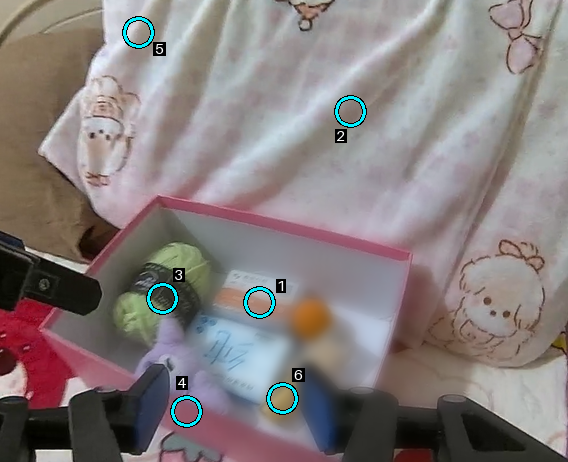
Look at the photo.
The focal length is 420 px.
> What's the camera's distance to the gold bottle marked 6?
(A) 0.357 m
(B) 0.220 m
A
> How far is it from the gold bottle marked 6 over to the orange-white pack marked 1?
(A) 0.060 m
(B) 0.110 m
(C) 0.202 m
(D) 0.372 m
B
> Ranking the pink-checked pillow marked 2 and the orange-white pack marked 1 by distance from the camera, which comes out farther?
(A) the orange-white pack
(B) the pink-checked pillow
A
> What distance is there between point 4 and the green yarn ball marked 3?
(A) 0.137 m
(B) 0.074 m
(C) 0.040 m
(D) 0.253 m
A
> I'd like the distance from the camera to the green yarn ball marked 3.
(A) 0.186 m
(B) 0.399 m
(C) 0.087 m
B
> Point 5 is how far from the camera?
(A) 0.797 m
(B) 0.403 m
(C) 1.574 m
B
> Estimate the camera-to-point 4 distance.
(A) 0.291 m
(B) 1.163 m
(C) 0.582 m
A
